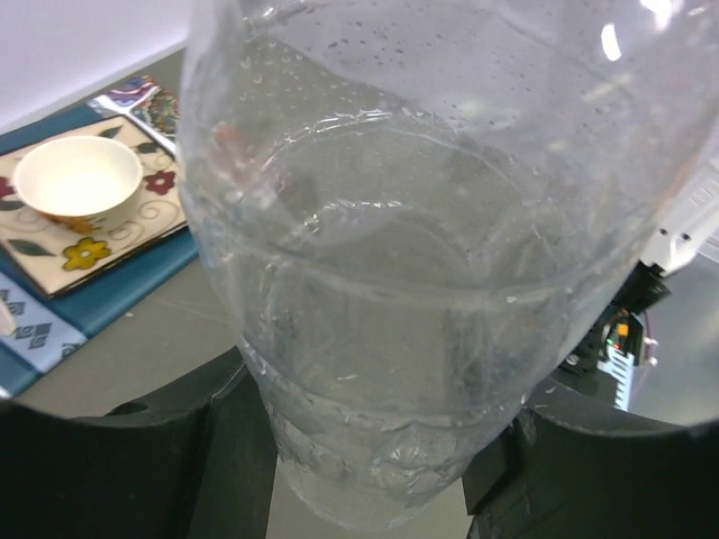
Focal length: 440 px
Find the distance between point (67,200) and the camera. Use mm. No need to be exact.
435
Of point (53,395) and point (170,18), which has the smaller depth?
point (53,395)
how far is it point (262,474) to point (53,395)
Use mm. No need to be exact.
394
Tell me the distance from the viewpoint to point (354,64). Use mm. No need to be exact.
281
